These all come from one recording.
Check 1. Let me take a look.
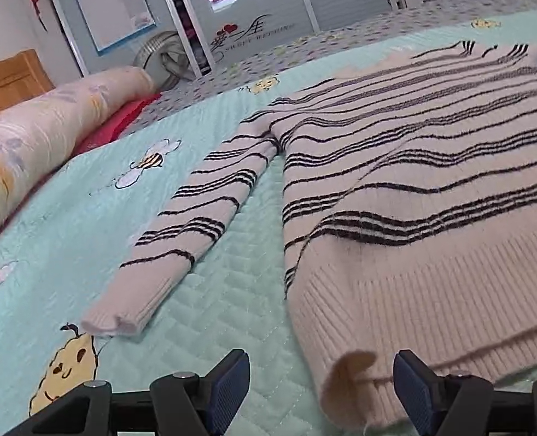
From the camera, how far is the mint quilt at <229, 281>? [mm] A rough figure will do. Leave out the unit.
289
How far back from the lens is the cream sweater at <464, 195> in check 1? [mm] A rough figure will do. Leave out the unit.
244
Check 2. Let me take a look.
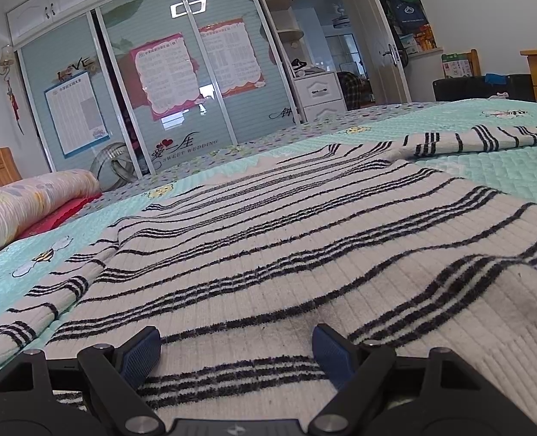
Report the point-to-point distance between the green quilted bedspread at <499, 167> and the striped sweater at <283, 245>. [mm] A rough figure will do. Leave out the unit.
272
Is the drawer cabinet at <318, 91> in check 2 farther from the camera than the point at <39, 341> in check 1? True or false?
True.
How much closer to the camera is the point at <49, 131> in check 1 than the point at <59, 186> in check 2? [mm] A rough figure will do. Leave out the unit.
283
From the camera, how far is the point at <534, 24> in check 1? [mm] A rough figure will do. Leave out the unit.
696
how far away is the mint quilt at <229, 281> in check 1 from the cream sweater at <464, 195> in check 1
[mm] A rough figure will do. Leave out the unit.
174
